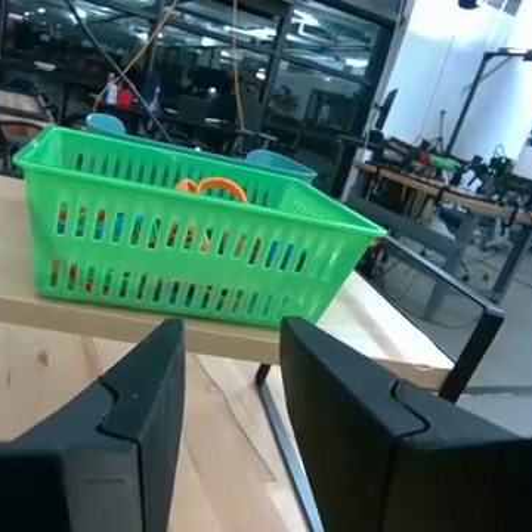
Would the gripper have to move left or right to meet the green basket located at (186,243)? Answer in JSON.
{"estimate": "left"}

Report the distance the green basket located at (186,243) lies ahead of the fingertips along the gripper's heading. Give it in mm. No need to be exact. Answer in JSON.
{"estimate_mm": 92}

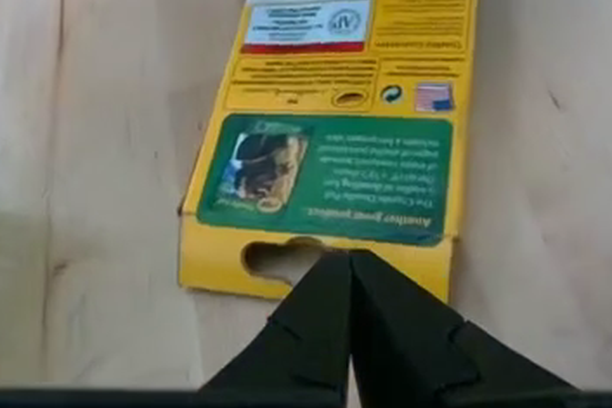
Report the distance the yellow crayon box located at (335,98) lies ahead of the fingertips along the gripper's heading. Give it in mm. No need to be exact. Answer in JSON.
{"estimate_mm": 59}

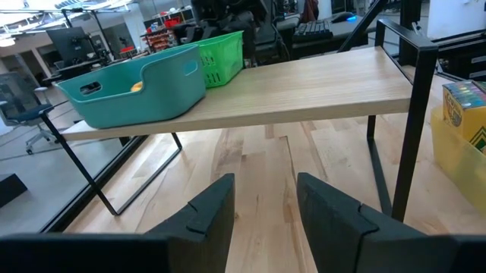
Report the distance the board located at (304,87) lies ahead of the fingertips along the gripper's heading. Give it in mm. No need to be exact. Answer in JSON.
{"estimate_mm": 155}

